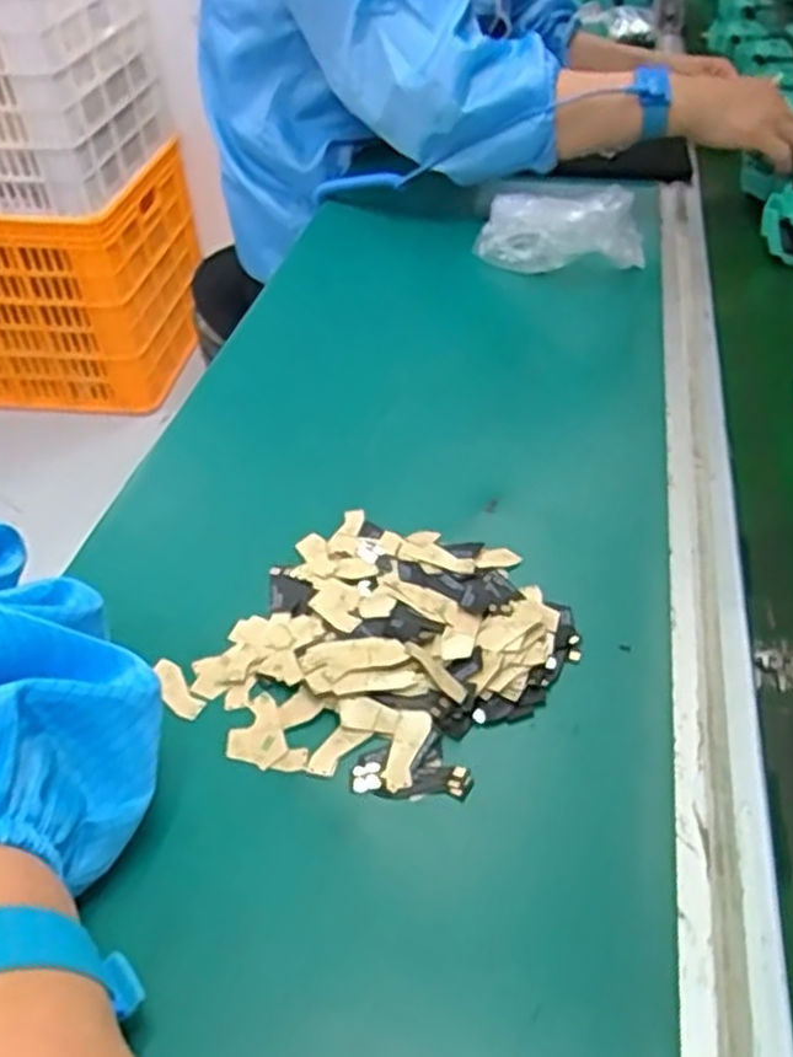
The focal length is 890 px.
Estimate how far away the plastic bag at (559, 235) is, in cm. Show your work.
Edge pixels: (474, 245), (641, 236)
Real size ≈ 12.8 cm
Size in pixels = √((641 − 474)² + (245 − 236)²) = 167 px
Distance from the camera = focal length × real size / size in pixels = 890 × 12.8 / 167 = 68.2 cm
